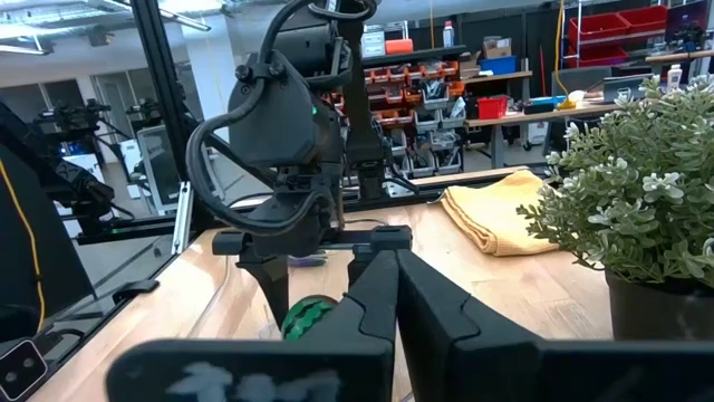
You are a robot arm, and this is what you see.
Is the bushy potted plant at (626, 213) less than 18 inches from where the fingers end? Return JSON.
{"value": true}
